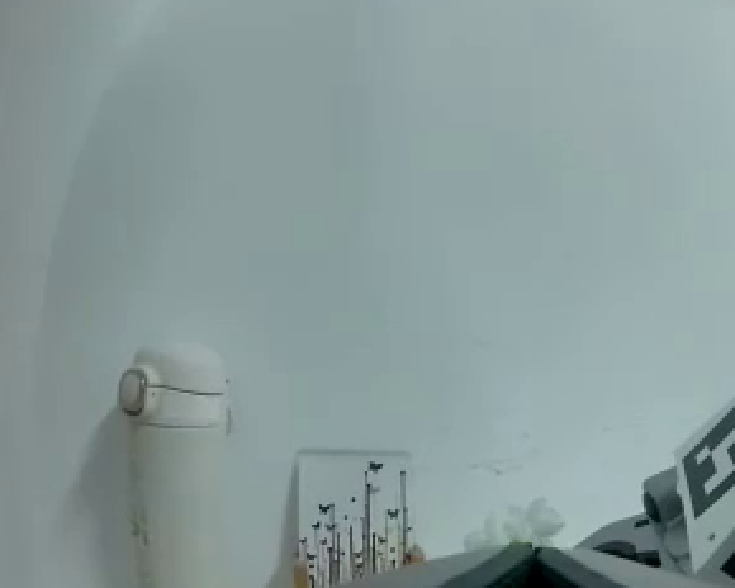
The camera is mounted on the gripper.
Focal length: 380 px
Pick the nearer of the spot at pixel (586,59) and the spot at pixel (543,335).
spot at pixel (543,335)
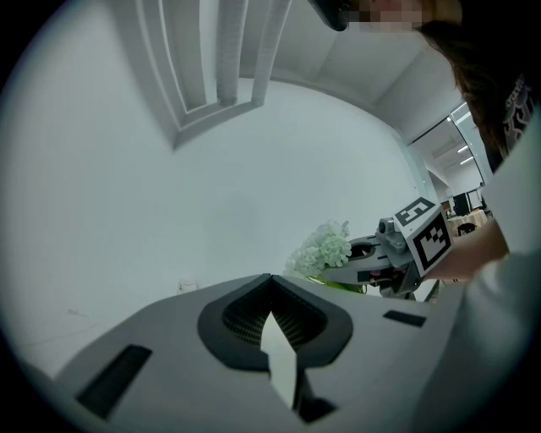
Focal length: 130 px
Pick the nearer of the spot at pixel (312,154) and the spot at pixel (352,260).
spot at pixel (352,260)
